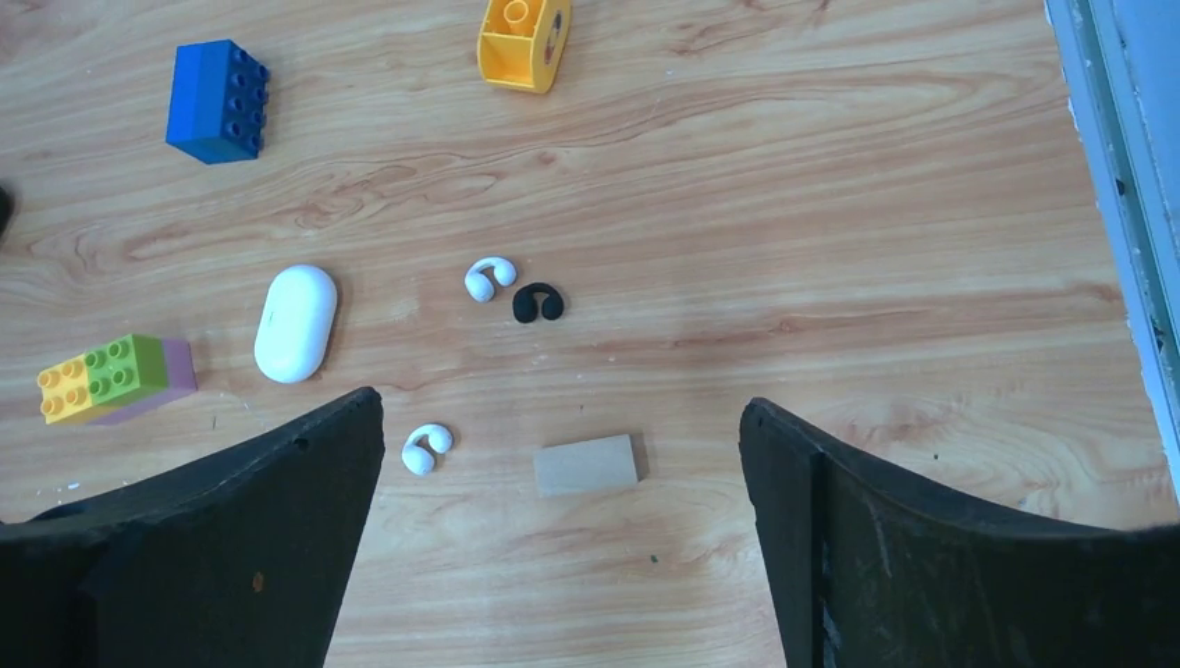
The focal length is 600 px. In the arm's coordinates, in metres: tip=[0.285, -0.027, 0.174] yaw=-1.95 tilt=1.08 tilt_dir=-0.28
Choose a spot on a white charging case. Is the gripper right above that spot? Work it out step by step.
White charging case: pixel (301, 295)
Spot straight below the gripper: (634, 425)
Offset right in the picture ≈ -0.180 m
Offset up in the picture ≈ 0.070 m
Picture right, in the arm's axes = (cos(yaw), sin(yaw)) = (cos(-1.95), sin(-1.95)) = (-0.370, -0.929)
Picture up, in the arm's axes = (-sin(yaw), cos(yaw)) = (0.929, -0.370)
Move = offset right × picture right + offset up × picture up = -0.180 × (-0.370, -0.929) + 0.070 × (0.929, -0.370) = (0.132, 0.141) m
Goal = tip + move = (0.285, -0.027) + (0.132, 0.141) = (0.417, 0.114) m
Length of the move = √(0.132² + 0.141²) = 0.193 m
Lined up (within 0.02 m)? 0.193 ≥ 0.02, so no
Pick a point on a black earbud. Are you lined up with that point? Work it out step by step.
Black earbud: pixel (526, 295)
Spot straight below the gripper: (634, 425)
Offset right in the picture ≈ -0.054 m
Offset up in the picture ≈ 0.068 m
Picture right, in the arm's axes = (cos(yaw), sin(yaw)) = (cos(-1.95), sin(-1.95)) = (-0.370, -0.929)
Picture up, in the arm's axes = (-sin(yaw), cos(yaw)) = (0.929, -0.370)
Move = offset right × picture right + offset up × picture up = -0.054 × (-0.370, -0.929) + 0.068 × (0.929, -0.370) = (0.083, 0.025) m
Goal = tip + move = (0.285, -0.027) + (0.083, 0.025) = (0.368, -0.002) m
Length of the move = √(0.083² + 0.025²) = 0.087 m
Lined up (within 0.02 m)? 0.087 ≥ 0.02, so no
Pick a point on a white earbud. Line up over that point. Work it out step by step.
White earbud: pixel (480, 291)
Spot straight below the gripper: (634, 425)
Offset right in the picture ≈ -0.079 m
Offset up in the picture ≈ 0.071 m
Picture right, in the arm's axes = (cos(yaw), sin(yaw)) = (cos(-1.95), sin(-1.95)) = (-0.370, -0.929)
Picture up, in the arm's axes = (-sin(yaw), cos(yaw)) = (0.929, -0.370)
Move = offset right × picture right + offset up × picture up = -0.079 × (-0.370, -0.929) + 0.071 × (0.929, -0.370) = (0.095, 0.047) m
Goal = tip + move = (0.285, -0.027) + (0.095, 0.047) = (0.380, 0.020) m
Length of the move = √(0.095² + 0.047²) = 0.106 m
Lined up already (within 0.02 m)? 0.106 ≥ 0.02, so no
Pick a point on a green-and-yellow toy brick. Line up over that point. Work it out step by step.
Green-and-yellow toy brick: pixel (124, 365)
Spot straight below the gripper: (634, 425)
Offset right in the picture ≈ -0.277 m
Offset up in the picture ≈ 0.033 m
Picture right, in the arm's axes = (cos(yaw), sin(yaw)) = (cos(-1.95), sin(-1.95)) = (-0.370, -0.929)
Picture up, in the arm's axes = (-sin(yaw), cos(yaw)) = (0.929, -0.370)
Move = offset right × picture right + offset up × picture up = -0.277 × (-0.370, -0.929) + 0.033 × (0.929, -0.370) = (0.133, 0.245) m
Goal = tip + move = (0.285, -0.027) + (0.133, 0.245) = (0.418, 0.218) m
Length of the move = √(0.133² + 0.245²) = 0.279 m
Lined up already (within 0.02 m)? 0.279 ≥ 0.02, so no
